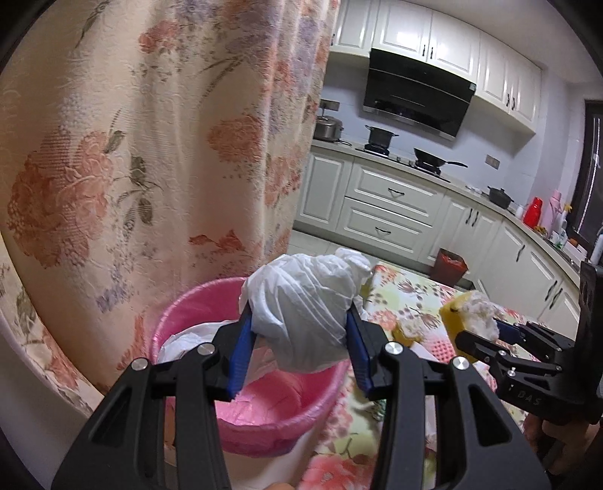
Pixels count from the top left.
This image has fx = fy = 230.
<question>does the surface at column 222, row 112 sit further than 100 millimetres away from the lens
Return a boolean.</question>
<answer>true</answer>
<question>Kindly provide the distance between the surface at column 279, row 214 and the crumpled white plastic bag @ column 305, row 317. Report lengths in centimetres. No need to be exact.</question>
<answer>47 centimetres</answer>
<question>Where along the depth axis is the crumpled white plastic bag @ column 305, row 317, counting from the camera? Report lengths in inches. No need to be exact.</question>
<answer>4 inches</answer>
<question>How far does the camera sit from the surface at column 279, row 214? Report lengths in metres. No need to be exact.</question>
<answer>0.56 metres</answer>
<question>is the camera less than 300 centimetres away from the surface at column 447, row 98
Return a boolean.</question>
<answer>true</answer>
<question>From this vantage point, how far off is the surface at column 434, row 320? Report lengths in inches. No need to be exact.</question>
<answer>17 inches</answer>
